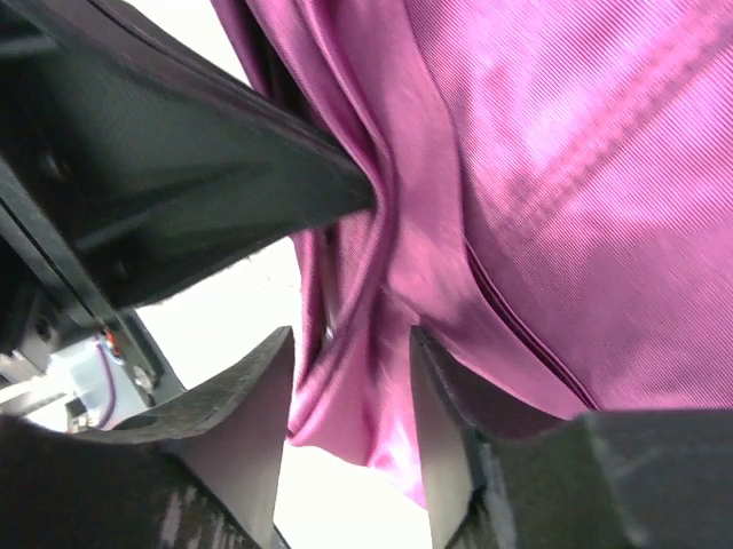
[request] Range to pixel (124,277)?
[reply] Approximately 0.118 m.
[request] In this picture, how far from the camera is pixel (301,396)?
[reply] Approximately 0.172 m.
[request] In terms of depth, which comes first from the camera: pixel (690,169) or pixel (304,66)?
[reply] Pixel (690,169).
[request] Which has the lower depth value, pixel (586,421) or pixel (521,414)?
[reply] Pixel (586,421).
